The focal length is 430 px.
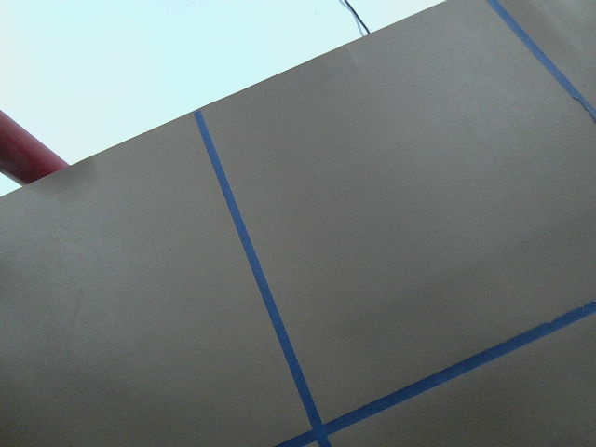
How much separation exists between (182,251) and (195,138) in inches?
5.85

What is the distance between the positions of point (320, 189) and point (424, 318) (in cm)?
17.5

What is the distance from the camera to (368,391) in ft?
1.310

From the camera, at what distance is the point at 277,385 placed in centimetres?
41.4

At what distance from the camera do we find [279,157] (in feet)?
1.668

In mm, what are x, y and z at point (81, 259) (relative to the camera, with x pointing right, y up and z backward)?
(-249, -38, -497)

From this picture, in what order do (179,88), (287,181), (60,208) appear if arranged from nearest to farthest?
1. (287,181)
2. (60,208)
3. (179,88)

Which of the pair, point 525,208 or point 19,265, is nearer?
point 525,208

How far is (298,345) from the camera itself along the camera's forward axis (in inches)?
16.72

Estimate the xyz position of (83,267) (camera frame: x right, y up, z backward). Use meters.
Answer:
(-0.245, -0.048, -0.493)

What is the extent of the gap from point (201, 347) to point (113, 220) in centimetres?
19.2

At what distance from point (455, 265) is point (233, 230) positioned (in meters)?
0.237

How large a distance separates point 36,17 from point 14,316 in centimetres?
64.1

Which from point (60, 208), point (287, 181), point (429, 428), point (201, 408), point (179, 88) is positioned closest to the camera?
point (429, 428)

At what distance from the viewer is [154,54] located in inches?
29.64

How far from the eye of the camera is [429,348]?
0.406m

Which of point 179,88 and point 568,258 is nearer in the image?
point 568,258

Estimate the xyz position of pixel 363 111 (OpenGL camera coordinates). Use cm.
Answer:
(7.7, 13.7, -51.6)

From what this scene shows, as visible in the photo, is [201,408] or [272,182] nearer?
[201,408]

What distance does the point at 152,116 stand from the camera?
0.706 m

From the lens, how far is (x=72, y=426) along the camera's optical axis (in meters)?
0.427

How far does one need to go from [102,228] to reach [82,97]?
1.160 ft

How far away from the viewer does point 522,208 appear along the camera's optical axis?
44.2cm
